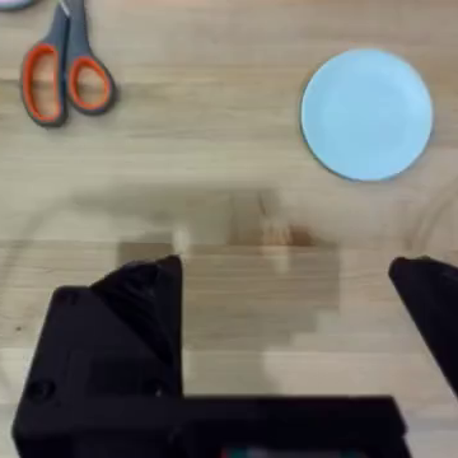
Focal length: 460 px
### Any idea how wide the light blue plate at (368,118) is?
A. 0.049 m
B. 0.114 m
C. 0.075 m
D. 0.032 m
B.

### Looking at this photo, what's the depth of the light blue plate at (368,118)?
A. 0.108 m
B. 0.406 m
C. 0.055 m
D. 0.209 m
B.

